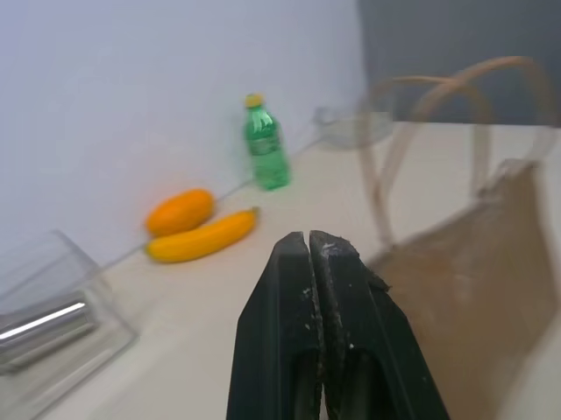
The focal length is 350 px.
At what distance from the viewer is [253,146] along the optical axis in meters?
0.578

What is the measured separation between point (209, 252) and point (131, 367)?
0.180 meters

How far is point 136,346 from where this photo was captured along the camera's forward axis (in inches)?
14.15

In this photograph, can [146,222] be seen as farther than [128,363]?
Yes

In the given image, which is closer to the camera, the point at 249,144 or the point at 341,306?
the point at 341,306

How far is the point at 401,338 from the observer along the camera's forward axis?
0.202ft

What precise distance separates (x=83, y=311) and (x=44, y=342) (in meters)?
0.047

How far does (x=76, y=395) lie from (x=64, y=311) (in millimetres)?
95

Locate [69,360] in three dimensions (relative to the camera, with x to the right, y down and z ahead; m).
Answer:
(-0.222, 0.158, 0.361)

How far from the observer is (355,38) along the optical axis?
775 mm

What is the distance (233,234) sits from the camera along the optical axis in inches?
19.17

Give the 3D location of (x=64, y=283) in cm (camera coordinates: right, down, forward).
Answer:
(-30.0, 10.0, 47.5)

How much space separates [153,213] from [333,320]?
0.515 metres

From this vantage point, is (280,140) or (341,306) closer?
(341,306)

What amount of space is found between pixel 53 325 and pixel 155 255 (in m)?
0.150

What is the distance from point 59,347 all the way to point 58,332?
0.067ft

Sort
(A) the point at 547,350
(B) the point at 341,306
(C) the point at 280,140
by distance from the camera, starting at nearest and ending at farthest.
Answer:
(B) the point at 341,306 → (A) the point at 547,350 → (C) the point at 280,140

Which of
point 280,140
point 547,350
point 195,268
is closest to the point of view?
point 547,350

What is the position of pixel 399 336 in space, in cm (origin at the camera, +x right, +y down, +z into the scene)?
(2.1, 2.2, 6.2)

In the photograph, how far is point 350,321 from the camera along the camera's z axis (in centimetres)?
6.1

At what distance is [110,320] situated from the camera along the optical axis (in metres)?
0.402

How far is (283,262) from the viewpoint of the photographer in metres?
0.076

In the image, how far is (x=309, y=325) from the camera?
0.061 m
